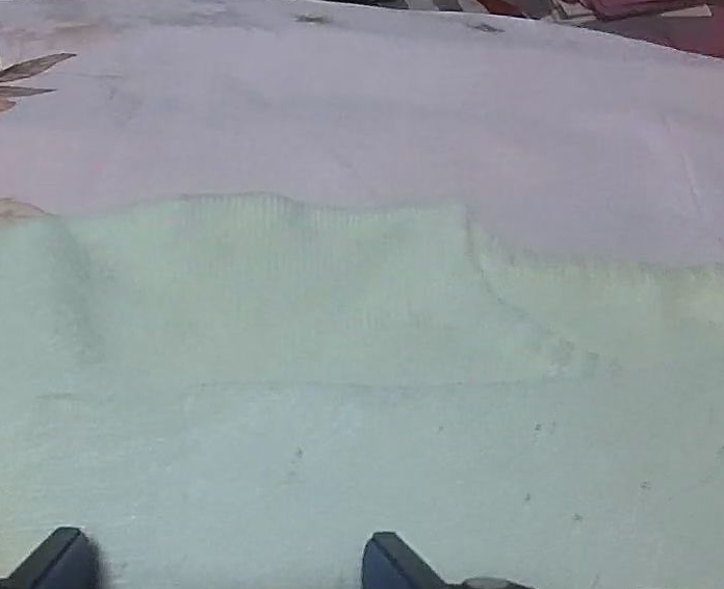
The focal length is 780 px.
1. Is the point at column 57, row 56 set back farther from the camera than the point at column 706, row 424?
yes
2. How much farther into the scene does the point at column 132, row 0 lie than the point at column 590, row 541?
approximately 22.4 cm
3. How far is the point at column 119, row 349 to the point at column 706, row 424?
approximately 17.0 cm
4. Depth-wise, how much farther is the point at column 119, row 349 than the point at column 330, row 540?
approximately 3.2 cm
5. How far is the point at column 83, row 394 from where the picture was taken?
approximately 18.1 cm
